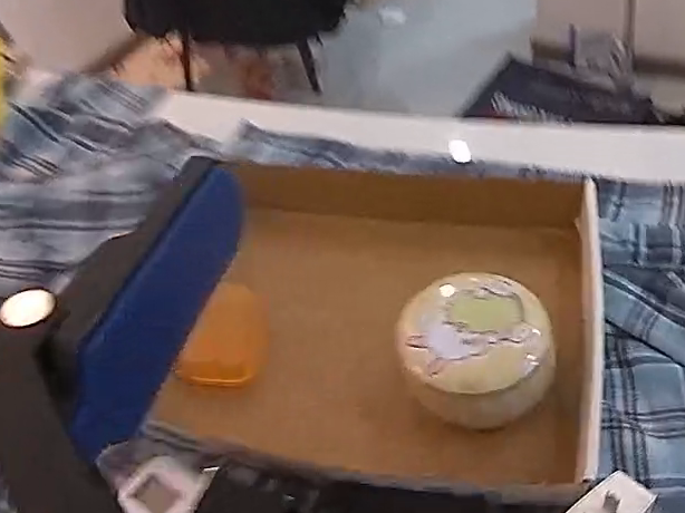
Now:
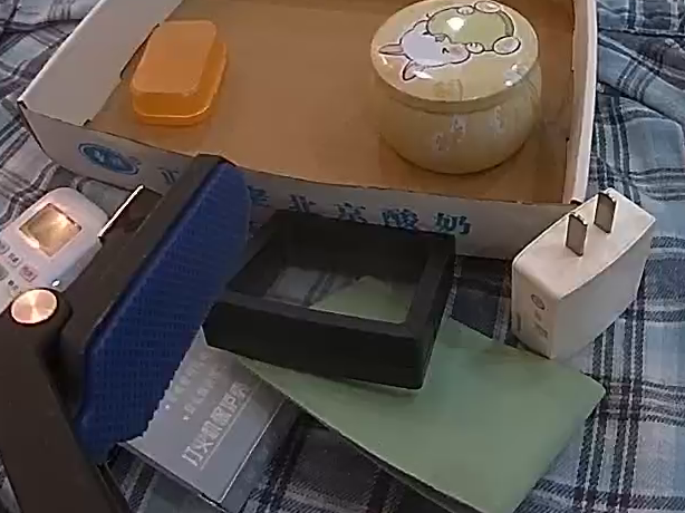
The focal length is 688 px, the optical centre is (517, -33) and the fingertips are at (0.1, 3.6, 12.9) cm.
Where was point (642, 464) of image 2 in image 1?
out of view
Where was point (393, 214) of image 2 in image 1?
[433, 488]
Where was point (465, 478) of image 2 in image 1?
out of view
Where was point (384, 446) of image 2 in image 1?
out of view
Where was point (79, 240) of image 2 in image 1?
[180, 505]
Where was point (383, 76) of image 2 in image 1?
[412, 367]
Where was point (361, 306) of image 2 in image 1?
out of view
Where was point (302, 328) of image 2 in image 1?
out of view
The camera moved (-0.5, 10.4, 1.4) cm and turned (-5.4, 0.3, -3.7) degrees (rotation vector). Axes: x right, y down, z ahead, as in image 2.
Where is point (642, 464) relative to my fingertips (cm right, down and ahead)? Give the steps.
Match in image 1: out of view, so can't triangulate
Estimated depth: about 16.8 cm
Right of the camera: about 3.8 cm
Down from the camera: about 15.3 cm
Offset = (right, down, depth) - fingertips = (3.8, 15.3, 16.8) - (0.1, 3.6, 12.9) = (3.7, 11.7, 3.9) cm
Between the fingers? no
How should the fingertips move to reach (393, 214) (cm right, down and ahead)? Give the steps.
Match in image 1: (433, 488)
Lens distortion: too large to triangulate
Estimated depth: about 22.8 cm
Right of the camera: about -4.4 cm
Down from the camera: about 8.7 cm
Offset = (right, down, depth) - fingertips = (-4.4, 8.7, 22.8) - (0.1, 3.6, 12.9) = (-4.5, 5.1, 9.9) cm
Between the fingers? no
